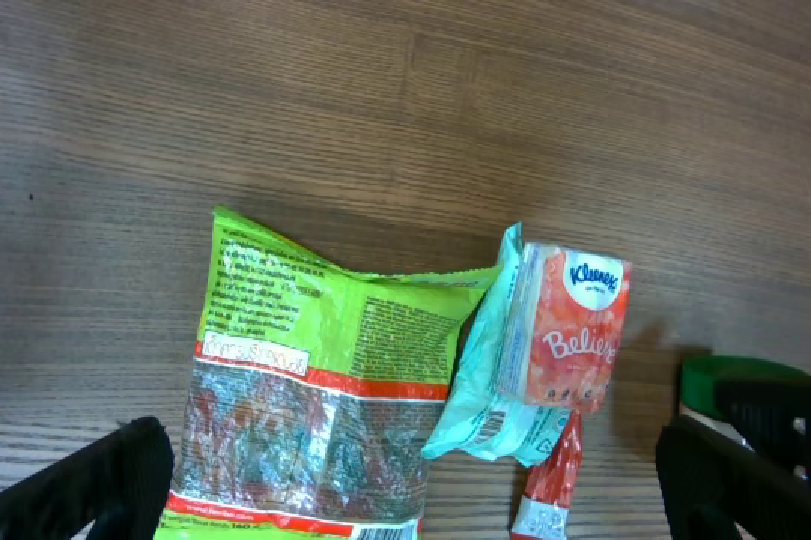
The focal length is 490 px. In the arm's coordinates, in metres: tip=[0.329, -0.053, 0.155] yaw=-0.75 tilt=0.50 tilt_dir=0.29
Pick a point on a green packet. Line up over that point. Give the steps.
Green packet: pixel (327, 339)
Where the gripper would land: (335, 331)
Error right in the picture ~ -0.004 m
Error up in the picture ~ -0.003 m
Picture right, in the arm's axes = (cos(yaw), sin(yaw)) = (cos(-0.75), sin(-0.75)) = (0.732, -0.682)
Picture up, in the arm's axes = (-sin(yaw), cos(yaw)) = (0.682, 0.732)
Move = error right * picture right + error up * picture up = -0.004 * (0.732, -0.682) + (-0.003) * (0.682, 0.732) = (-0.005, 0.001) m
New position = tip + move = (0.329, -0.053) + (-0.005, 0.001) = (0.324, -0.052) m
Length of the move = sqrt((-0.005)**2 + 0.001**2) = 0.005 m
Lined up to begin with (within 0.02 m)? 0.005 < 0.02, so yes
